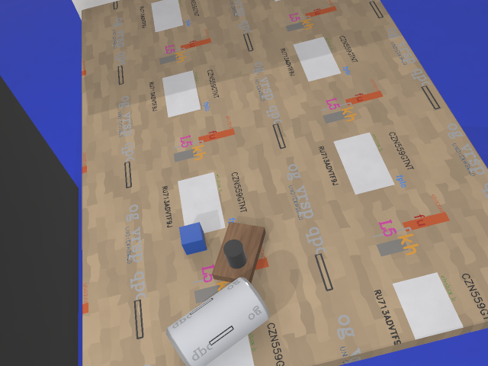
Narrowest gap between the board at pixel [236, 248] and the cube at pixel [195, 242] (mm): 25
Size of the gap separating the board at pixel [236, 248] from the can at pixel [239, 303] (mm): 11
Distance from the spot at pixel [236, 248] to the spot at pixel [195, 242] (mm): 73
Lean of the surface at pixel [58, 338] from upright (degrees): 0
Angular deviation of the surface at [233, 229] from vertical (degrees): 90
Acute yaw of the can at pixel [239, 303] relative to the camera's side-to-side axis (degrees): 34
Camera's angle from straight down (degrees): 38
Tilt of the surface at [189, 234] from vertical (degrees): 90
